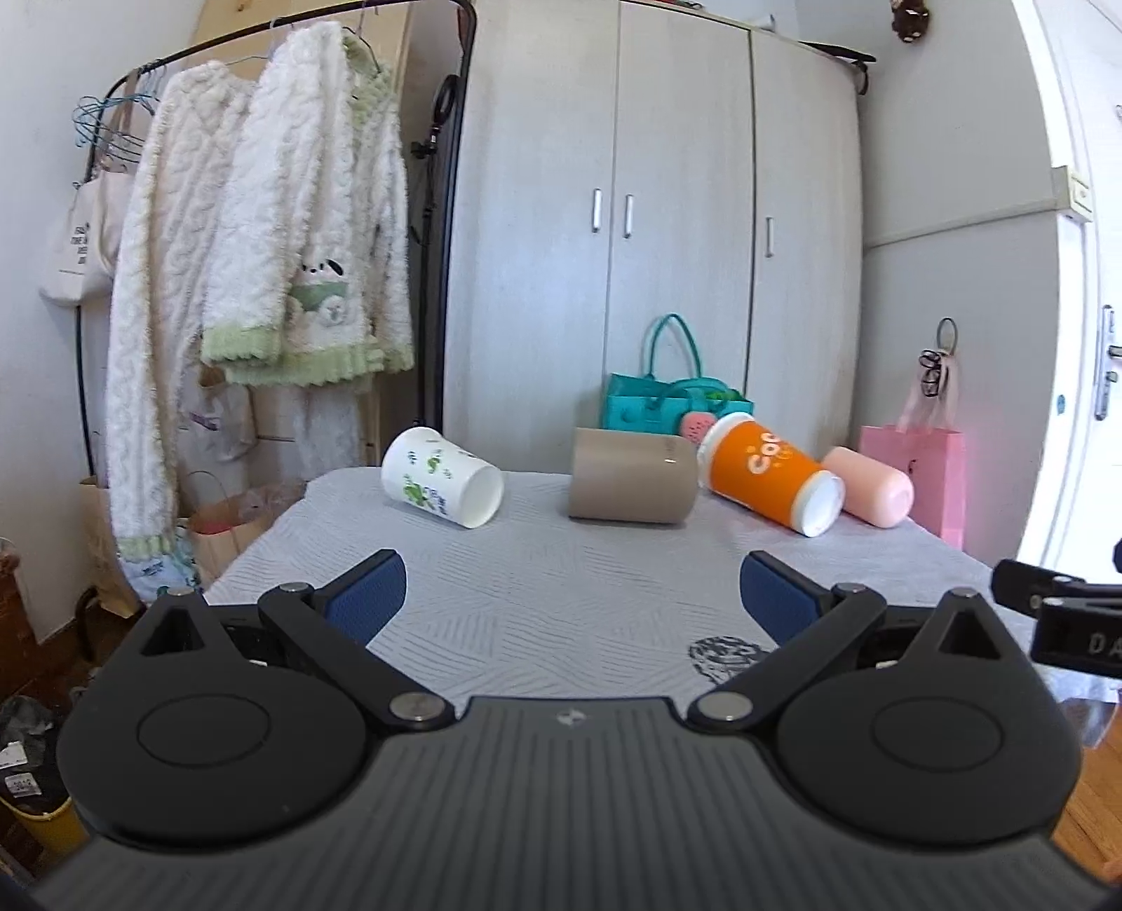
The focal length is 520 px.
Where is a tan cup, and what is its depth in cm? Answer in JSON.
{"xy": [625, 476], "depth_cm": 41.2}
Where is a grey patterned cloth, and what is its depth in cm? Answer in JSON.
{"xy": [535, 602], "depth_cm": 29.6}
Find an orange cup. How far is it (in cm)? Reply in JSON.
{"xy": [745, 463], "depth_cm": 46.7}
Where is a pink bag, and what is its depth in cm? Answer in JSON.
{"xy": [921, 444], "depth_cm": 91.0}
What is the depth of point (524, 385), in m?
1.126
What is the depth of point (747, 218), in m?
1.123
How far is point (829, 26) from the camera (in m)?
1.185
